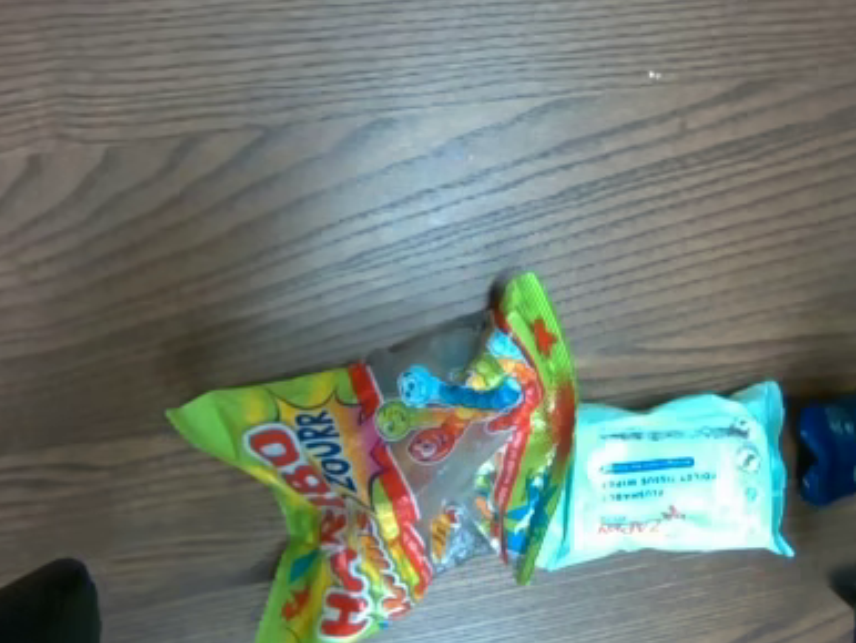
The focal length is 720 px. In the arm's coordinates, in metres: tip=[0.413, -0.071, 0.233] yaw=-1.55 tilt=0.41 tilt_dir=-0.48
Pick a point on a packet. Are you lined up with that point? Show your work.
Packet: at (677, 468)
Going straight down, the gripper lands at: (364, 379)
Offset right in the picture ≈ 0.143 m
Offset up in the picture ≈ -0.046 m
Picture right, in the arm's axes = (cos(yaw), sin(yaw)) = (cos(-1.55), sin(-1.55)) = (0.021, -1.000)
Picture up, in the arm's axes = (-sin(yaw), cos(yaw)) = (1.000, 0.021)
Move = offset right * picture right + offset up * picture up = 0.143 * (0.021, -1.000) + (-0.046) * (1.000, 0.021) = (-0.043, -0.144) m
New position = tip + move = (0.413, -0.071) + (-0.043, -0.144) = (0.370, -0.215) m
Distance to move = sqrt((-0.043)^2 + (-0.144)^2) = 0.150 m
Lined up (within 0.02 m)? 0.150 >= 0.02, so no
